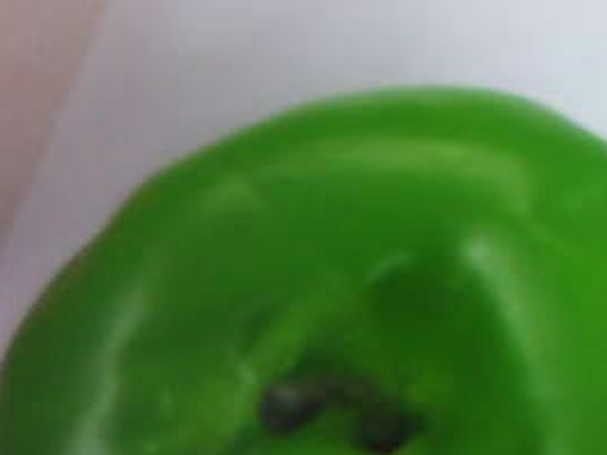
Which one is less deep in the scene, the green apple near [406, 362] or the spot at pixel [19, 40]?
the green apple near [406, 362]

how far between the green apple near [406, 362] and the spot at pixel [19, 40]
around 12.9 centimeters

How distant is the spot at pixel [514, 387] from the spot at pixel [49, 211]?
around 11.4 centimeters

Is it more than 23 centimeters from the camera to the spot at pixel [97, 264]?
nope

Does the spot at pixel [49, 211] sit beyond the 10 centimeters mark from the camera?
yep

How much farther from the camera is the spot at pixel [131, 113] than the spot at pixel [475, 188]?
around 9.3 centimeters

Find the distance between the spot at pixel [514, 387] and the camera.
around 8.6 centimeters

